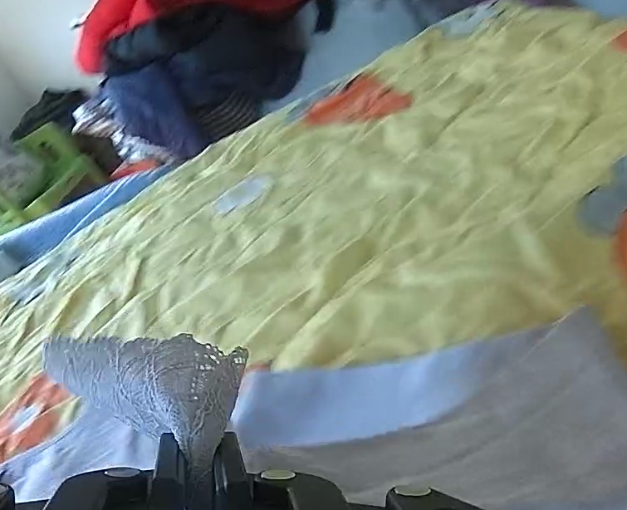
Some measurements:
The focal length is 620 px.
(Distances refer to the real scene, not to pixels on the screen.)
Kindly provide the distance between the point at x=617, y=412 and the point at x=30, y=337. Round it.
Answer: That's roughly 52 centimeters.
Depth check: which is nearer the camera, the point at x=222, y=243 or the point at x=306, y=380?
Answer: The point at x=306, y=380 is in front.
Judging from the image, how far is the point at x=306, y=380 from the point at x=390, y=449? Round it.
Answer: It's about 6 centimeters.
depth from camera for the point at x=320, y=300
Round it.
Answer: Depth: 37 centimeters.
